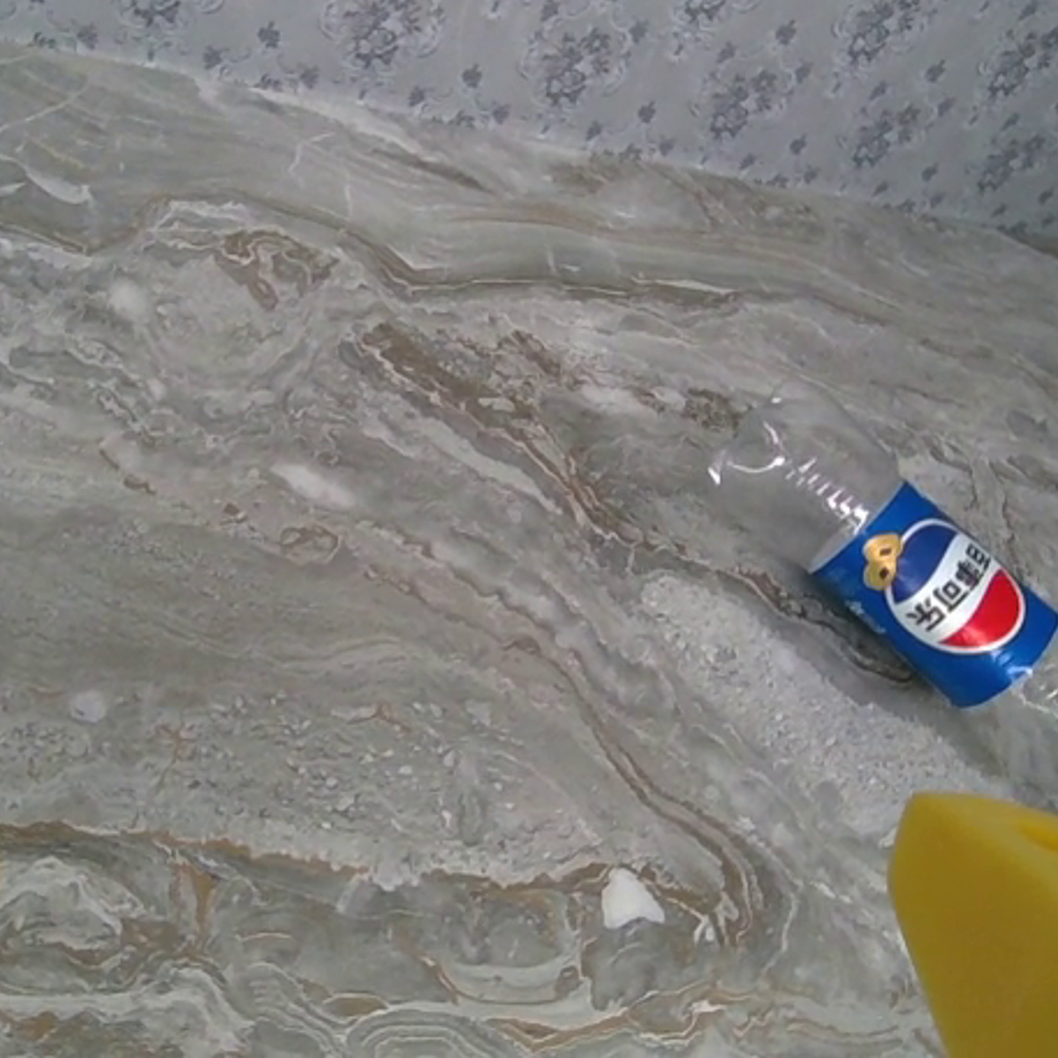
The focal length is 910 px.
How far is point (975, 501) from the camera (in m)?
0.46
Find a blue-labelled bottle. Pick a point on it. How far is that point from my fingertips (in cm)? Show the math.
Where the fingertips would meet: at (438, 845), depth: about 9.3 cm
Blue-labelled bottle: at (1049, 693), depth: about 33.7 cm
Ahead = object depth - fingertip depth = 33.7 - 9.3 = 24.4 cm
Right of the fingertips: about 23.3 cm
Down from the fingertips: about 3.6 cm
Total distance = sqrt(ahead^2 + right^2 + down^2) = sqrt(24.4^2 + 23.3^2 + 3.6^2) = 33.9 cm
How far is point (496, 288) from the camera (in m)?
0.44
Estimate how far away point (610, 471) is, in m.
0.39
